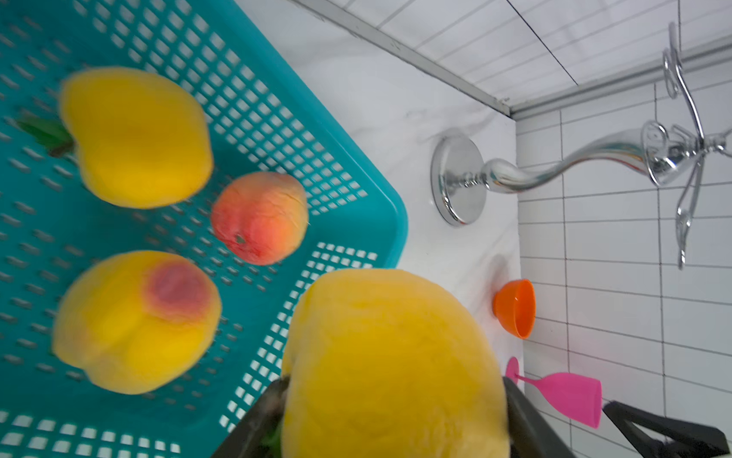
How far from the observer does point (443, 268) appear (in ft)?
1.59

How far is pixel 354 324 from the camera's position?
7.9cm

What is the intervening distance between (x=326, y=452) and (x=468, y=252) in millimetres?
517

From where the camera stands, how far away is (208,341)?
20.3 cm

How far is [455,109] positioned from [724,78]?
0.45 metres

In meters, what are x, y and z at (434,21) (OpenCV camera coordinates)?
(0.099, -0.276, 0.404)

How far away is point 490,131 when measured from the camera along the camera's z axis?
0.60 metres

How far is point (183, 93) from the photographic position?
19.2 centimetres

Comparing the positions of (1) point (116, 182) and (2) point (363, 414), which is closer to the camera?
(2) point (363, 414)

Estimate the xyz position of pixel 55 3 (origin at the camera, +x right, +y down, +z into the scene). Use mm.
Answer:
(-194, -132, 199)

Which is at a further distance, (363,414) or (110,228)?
(110,228)

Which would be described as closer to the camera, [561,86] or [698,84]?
[698,84]

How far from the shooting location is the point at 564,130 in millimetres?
620

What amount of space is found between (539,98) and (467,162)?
325 millimetres

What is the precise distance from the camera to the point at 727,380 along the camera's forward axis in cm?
45.1

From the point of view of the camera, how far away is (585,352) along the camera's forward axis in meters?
0.61

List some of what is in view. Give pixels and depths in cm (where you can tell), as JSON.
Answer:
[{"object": "pink goblet", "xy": [561, 397], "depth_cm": 53.1}, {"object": "orange bowl", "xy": [516, 310]}]

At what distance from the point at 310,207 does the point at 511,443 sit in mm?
251
